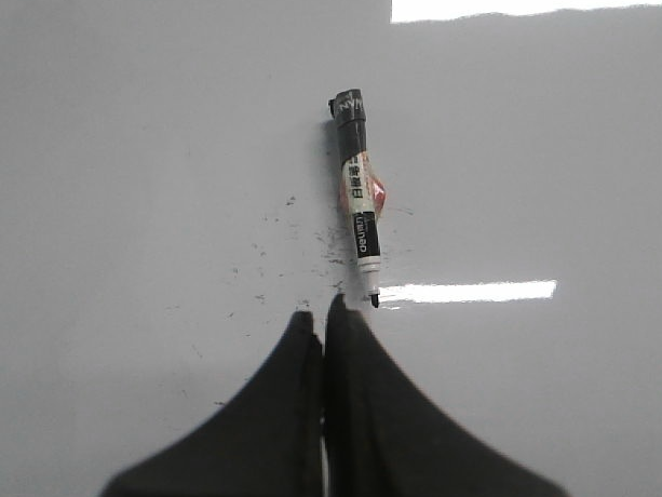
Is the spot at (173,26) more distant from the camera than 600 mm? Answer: No
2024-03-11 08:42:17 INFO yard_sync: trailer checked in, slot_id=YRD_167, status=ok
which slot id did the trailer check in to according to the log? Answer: the trailer checked in to slot YRD_167.
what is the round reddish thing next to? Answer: it's behind the marker
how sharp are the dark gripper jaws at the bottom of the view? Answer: blurry and out of focus
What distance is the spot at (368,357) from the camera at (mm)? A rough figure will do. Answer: Maybe 100 mm.
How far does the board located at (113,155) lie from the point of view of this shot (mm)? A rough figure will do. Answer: 358 mm, roughly.
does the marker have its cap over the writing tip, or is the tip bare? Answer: the tip is bare, with no cap over it.
